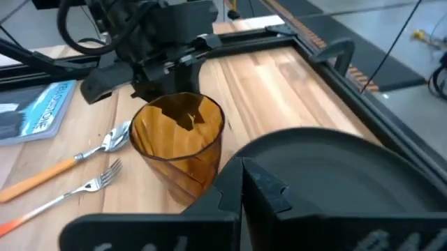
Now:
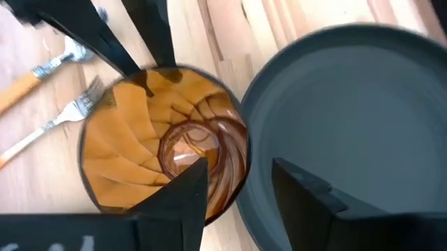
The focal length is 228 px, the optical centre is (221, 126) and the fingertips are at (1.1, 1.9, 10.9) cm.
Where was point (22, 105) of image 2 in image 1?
[55, 180]
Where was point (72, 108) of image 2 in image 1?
[92, 182]
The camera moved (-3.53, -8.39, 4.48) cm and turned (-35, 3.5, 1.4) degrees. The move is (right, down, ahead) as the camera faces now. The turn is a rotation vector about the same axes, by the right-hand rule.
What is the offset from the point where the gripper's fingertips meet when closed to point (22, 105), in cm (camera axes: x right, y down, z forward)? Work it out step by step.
Match in image 1: (55, 180)
Lens distortion: small
Corrected for the turn = (55, 180) rotated by (35, -3.5, -1.4) degrees = (25, 39)
Shift in y = 39 - 105 = -66 px
Pixels from centre = 39 - 126 = -87 px
Depth = (focal length * move down - pixels from centre * move ahead) / shift = (228 * (-8.39) - (-87) * 4.48) / (-66) = (-1912.92 - (-389.76)) / (-66) = -1523.16 / (-66) = 23.1 cm
Right of the camera: about -20.4 cm
Down from the camera: about -2.1 cm
Offset = (right, down, depth) - fingertips = (-20.4, -2.1, 23.1) - (1.1, 1.9, 10.9) = (-21.5, -4.0, 12.2) cm
Between the fingers? no
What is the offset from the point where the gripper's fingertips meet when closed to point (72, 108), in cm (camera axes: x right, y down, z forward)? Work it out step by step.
Match in image 1: (92, 182)
Lens distortion: small
Corrected for the turn = (92, 182) rotated by (35, -3.5, -1.4) degrees = (67, 41)
Shift in y = 41 - 108 = -67 px
Pixels from centre = 41 - 126 = -85 px
Depth = (focal length * move down - pixels from centre * move ahead) / shift = (228 * (-8.39) - (-85) * 4.48) / (-67) = (-1912.92 - (-380.8)) / (-67) = -1532.12 / (-67) = 22.9 cm
Right of the camera = (x - centre x) * depth / focal length = (72 - 221) * 22.9 / 228 = -15.0 cm
Down from the camera = (y - centre y) * depth / focal length = (108 - 126) * 22.9 / 228 = -1.8 cm
Offset = (right, down, depth) - fingertips = (-15.0, -1.8, 22.9) - (1.1, 1.9, 10.9) = (-16.1, -3.7, 12.0) cm
Between the fingers? no
